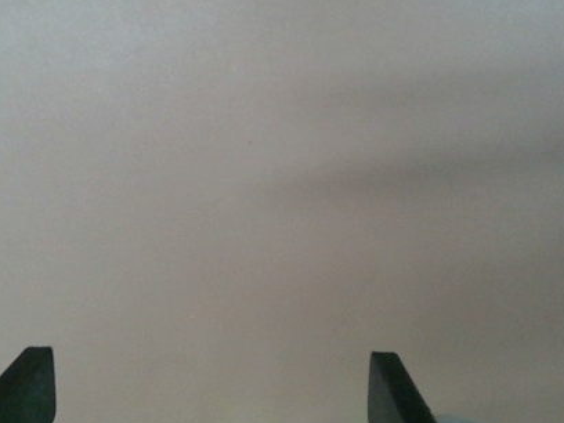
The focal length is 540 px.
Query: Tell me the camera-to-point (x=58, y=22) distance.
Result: 568 mm
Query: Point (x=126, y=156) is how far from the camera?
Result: 617 mm
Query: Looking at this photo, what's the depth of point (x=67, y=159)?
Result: 614 mm
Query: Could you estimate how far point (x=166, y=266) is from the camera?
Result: 660 mm
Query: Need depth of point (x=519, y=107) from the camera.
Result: 626 mm
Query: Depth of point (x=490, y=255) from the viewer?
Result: 678 mm
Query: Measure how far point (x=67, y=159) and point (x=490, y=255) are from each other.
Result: 524 mm
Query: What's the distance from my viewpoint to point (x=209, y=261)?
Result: 661 mm
